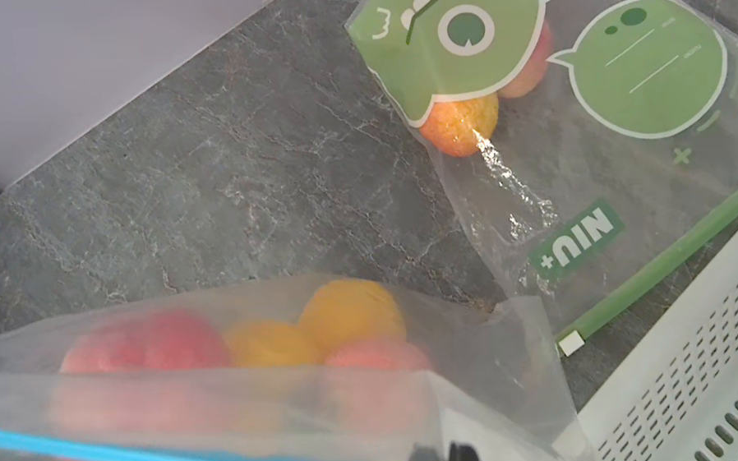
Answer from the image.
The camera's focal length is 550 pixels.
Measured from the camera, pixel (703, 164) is 38.8 centimeters away.
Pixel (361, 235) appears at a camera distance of 46.2 centimeters.
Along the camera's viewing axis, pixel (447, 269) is 42.5 centimeters out.
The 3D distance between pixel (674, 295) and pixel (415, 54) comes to 25.2 centimeters.
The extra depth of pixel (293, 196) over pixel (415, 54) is 7.3 centimeters.
